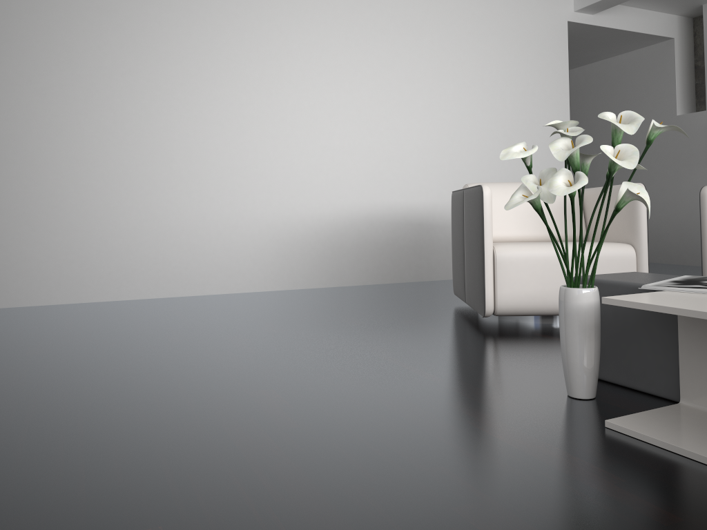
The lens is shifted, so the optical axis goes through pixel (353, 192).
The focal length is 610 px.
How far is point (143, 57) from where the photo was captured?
397 cm

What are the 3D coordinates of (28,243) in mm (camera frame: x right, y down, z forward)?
(-1951, 312, 3652)

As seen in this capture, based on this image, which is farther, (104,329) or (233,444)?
(104,329)

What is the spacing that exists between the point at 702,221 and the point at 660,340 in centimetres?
176

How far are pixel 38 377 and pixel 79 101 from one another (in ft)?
7.36

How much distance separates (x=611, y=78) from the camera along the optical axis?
22.3 ft

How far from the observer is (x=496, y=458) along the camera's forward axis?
1.30 meters

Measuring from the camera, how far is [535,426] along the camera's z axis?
1494 millimetres

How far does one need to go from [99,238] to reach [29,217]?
416 mm

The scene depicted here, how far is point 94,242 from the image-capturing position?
12.5ft

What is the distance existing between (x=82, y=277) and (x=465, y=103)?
3.14m

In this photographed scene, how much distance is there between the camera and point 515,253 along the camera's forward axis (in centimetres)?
276

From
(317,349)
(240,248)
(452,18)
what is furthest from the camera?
(452,18)

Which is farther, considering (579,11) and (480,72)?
(579,11)

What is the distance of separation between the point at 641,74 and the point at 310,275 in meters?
4.35

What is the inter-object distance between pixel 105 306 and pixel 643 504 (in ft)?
10.6

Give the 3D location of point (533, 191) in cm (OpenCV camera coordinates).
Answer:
(49, 0, 164)

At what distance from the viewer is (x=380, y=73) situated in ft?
15.4

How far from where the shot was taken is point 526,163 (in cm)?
171

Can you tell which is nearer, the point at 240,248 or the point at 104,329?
the point at 104,329

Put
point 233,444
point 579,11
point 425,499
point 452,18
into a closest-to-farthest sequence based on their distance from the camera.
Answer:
point 425,499
point 233,444
point 452,18
point 579,11

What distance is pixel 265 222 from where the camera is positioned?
4.26 m

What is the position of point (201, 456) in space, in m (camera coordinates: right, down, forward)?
(-0.33, 0.58, 1.33)
